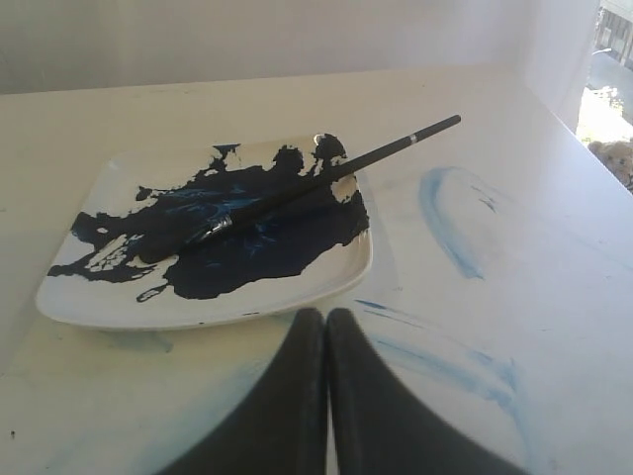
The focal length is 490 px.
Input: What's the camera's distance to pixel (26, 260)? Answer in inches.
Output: It's roughly 15.7 inches from the lens.
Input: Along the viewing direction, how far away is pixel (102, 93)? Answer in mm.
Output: Close to 706 millimeters.
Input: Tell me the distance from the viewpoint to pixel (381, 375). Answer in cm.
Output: 8.8 centimeters, roughly.
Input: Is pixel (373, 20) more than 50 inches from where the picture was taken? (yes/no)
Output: no
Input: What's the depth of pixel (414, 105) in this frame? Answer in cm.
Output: Roughly 60.4 centimeters.
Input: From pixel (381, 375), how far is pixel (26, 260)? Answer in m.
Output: The distance is about 0.395 meters.
